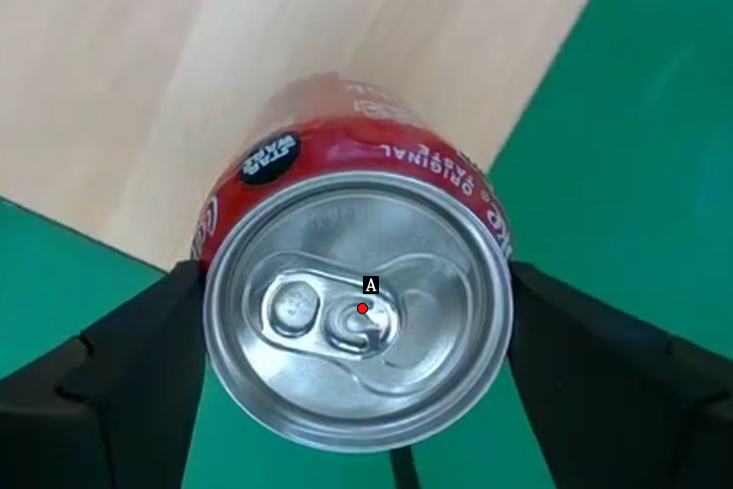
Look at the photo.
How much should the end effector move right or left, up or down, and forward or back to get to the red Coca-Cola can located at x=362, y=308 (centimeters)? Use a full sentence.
In gripper coordinates, the offset from the fingertips to the red Coca-Cola can located at x=362, y=308 is 0.1 centimeters right, 0.0 centimeters down and 0.6 centimeters back.
